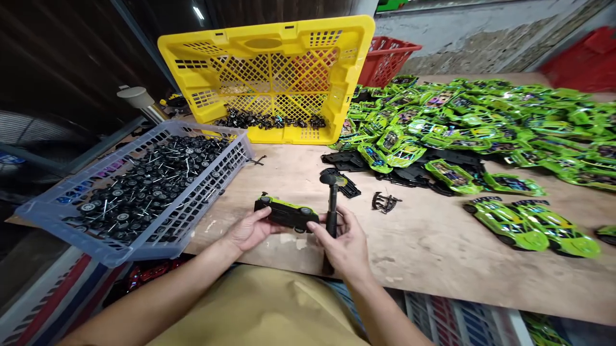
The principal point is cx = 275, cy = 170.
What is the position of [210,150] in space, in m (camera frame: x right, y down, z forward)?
(-0.193, -0.081, 0.447)

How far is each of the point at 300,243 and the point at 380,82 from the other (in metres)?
0.939

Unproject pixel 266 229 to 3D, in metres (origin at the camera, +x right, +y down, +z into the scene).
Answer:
(-0.019, 0.167, 0.318)

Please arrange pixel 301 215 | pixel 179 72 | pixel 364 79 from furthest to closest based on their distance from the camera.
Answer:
pixel 364 79
pixel 179 72
pixel 301 215

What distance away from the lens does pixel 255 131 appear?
23.17 inches

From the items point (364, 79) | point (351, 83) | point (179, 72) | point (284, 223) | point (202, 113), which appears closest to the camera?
point (284, 223)

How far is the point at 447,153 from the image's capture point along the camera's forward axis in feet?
1.413

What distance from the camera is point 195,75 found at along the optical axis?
0.435 metres

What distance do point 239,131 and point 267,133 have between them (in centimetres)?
18.3

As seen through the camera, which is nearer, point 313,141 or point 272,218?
point 272,218

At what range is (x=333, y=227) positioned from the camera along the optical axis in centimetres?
25.2

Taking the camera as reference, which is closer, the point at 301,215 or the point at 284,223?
the point at 301,215

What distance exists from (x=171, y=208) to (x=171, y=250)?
0.137m

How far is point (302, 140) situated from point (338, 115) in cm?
14.9

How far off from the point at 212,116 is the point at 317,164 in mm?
437

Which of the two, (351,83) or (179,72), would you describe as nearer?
(351,83)

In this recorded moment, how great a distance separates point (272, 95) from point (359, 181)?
0.491 meters

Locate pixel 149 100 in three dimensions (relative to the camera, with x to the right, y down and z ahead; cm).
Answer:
(-38.1, -28.2, 45.3)

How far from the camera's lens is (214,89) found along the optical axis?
0.536m

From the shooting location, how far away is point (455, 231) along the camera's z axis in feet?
1.035

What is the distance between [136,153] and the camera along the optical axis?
43.4 cm

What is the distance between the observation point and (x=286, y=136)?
544 mm

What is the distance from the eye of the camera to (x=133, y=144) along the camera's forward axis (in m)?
0.415
